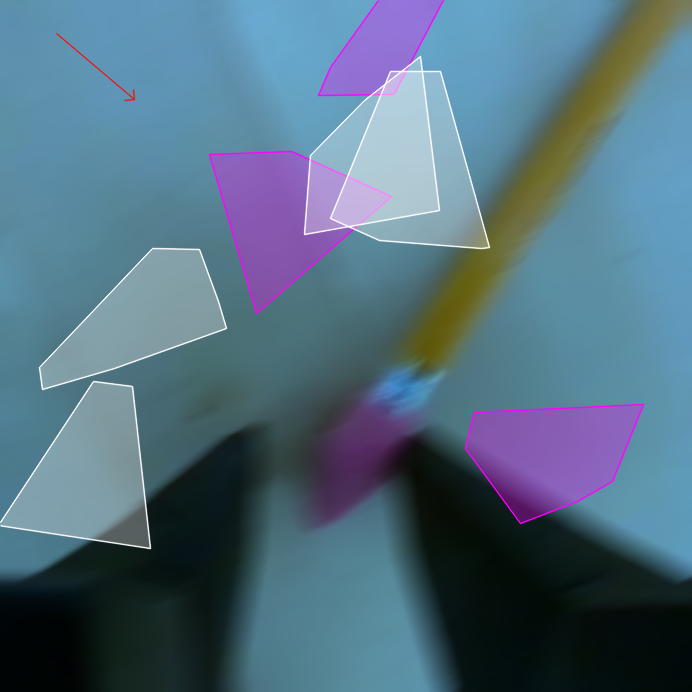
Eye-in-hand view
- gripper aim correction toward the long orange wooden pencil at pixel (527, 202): right: 1.1 inches; up: 1.8 inches
